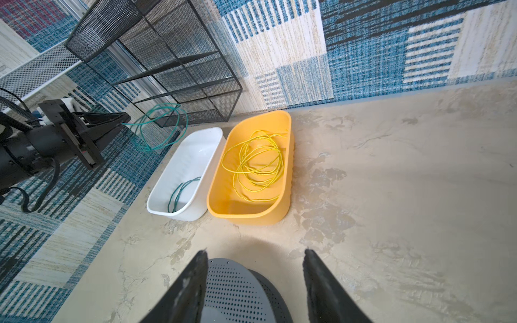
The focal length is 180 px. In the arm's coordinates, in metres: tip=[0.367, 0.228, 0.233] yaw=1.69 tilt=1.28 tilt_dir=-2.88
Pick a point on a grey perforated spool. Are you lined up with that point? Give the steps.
Grey perforated spool: at (236, 294)
Spot straight below the gripper: (327, 314)
Error right in the picture ≈ -0.098 m
Error up in the picture ≈ 0.019 m
Picture right, in the arm's axes = (cos(yaw), sin(yaw)) = (cos(1.69), sin(1.69)) = (-0.119, 0.993)
Picture up, in the arm's axes = (-sin(yaw), cos(yaw)) = (-0.993, -0.119)
Move = error right × picture right + error up × picture up = -0.098 × (-0.119, 0.993) + 0.019 × (-0.993, -0.119) = (-0.007, -0.100) m
New position = tip + move = (0.367, 0.228) + (-0.007, -0.100) = (0.360, 0.128) m
Length of the move = √((-0.007)² + (-0.100)²) = 0.100 m
Lined up (within 0.02 m)? 0.100 ≥ 0.02, so no
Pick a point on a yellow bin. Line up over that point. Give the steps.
Yellow bin: at (229, 206)
Spot straight below the gripper: (327, 314)
Error right in the picture ≈ -0.157 m
Error up in the picture ≈ 0.181 m
Picture right, in the arm's axes = (cos(yaw), sin(yaw)) = (cos(1.69), sin(1.69)) = (-0.119, 0.993)
Picture up, in the arm's axes = (-sin(yaw), cos(yaw)) = (-0.993, -0.119)
Move = error right × picture right + error up × picture up = -0.157 × (-0.119, 0.993) + 0.181 × (-0.993, -0.119) = (-0.161, -0.177) m
New position = tip + move = (0.367, 0.228) + (-0.161, -0.177) = (0.206, 0.051) m
Length of the move = √((-0.161)² + (-0.177)²) = 0.239 m
Lined up before moving (within 0.02 m)? 0.239 ≥ 0.02, so no
